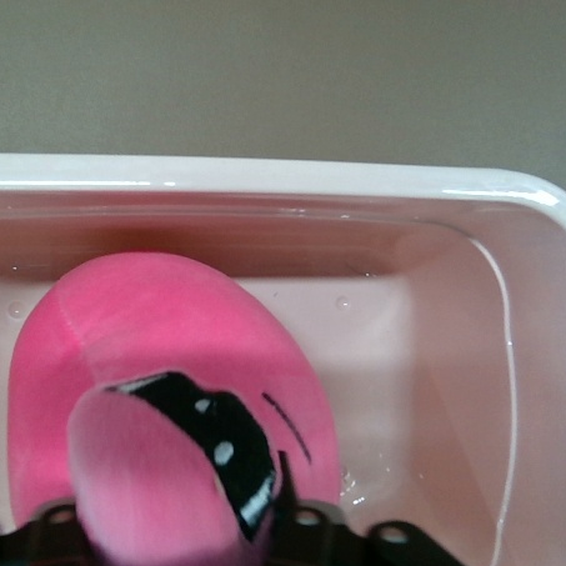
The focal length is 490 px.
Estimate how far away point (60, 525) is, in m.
0.113
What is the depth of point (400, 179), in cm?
17.3
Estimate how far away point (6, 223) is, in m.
0.213
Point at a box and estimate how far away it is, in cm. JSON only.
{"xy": [450, 299], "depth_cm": 27.6}
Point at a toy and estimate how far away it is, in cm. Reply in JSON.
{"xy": [161, 390], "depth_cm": 13.8}
